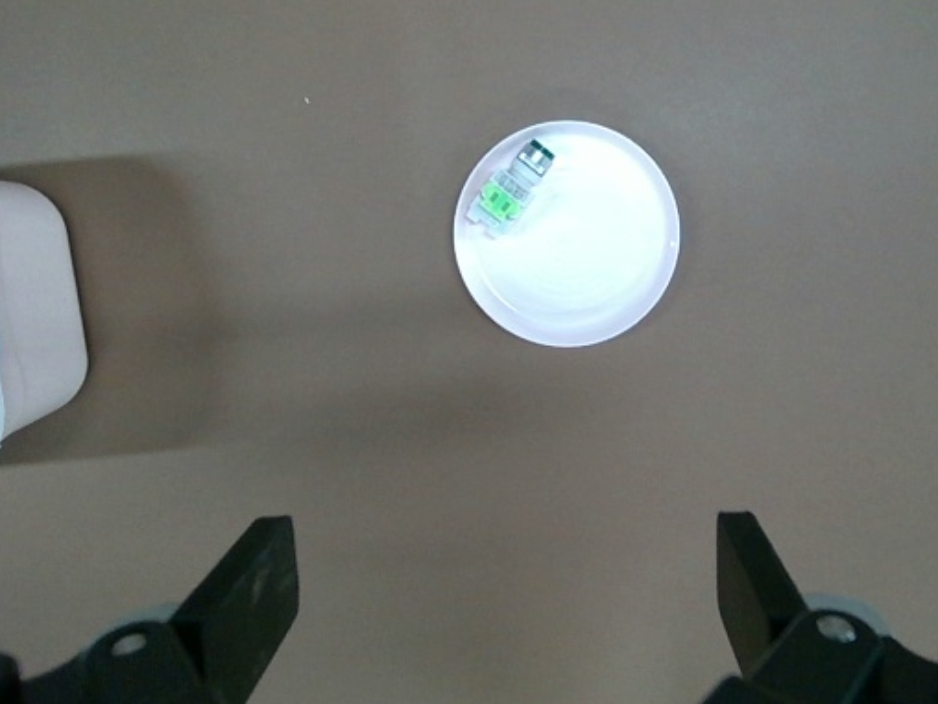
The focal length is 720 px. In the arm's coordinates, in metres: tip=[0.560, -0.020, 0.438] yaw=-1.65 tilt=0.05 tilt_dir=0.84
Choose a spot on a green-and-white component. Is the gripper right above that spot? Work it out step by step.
Green-and-white component: pixel (512, 189)
Spot straight below the gripper: (559, 295)
Gap right in the picture ≈ -0.035 m
Gap up in the picture ≈ 0.088 m
Picture right, in the arm's axes = (cos(yaw), sin(yaw)) = (cos(-1.65), sin(-1.65)) = (-0.079, -0.997)
Picture up, in the arm's axes = (-sin(yaw), cos(yaw)) = (0.997, -0.079)
Move = gap right * picture right + gap up * picture up = -0.035 * (-0.079, -0.997) + 0.088 * (0.997, -0.079) = (0.091, 0.028) m
Goal = tip + move = (0.560, -0.020) + (0.091, 0.028) = (0.651, 0.008) m
Distance to move = sqrt(0.091^2 + 0.028^2) = 0.095 m
Lined up (within 0.02 m)? 0.095 >= 0.02, so no
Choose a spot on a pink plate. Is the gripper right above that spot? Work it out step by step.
Pink plate: pixel (588, 276)
Spot straight below the gripper: (559, 295)
Gap right in the picture ≈ 0.024 m
Gap up in the picture ≈ 0.016 m
Picture right, in the arm's axes = (cos(yaw), sin(yaw)) = (cos(-1.65), sin(-1.65)) = (-0.079, -0.997)
Picture up, in the arm's axes = (-sin(yaw), cos(yaw)) = (0.997, -0.079)
Move = gap right * picture right + gap up * picture up = 0.024 * (-0.079, -0.997) + 0.016 * (0.997, -0.079) = (0.014, -0.025) m
Goal = tip + move = (0.560, -0.020) + (0.014, -0.025) = (0.574, -0.045) m
Distance to move = sqrt(0.014^2 + (-0.025)^2) = 0.029 m
Lined up (within 0.02 m)? 0.029 >= 0.02, so no
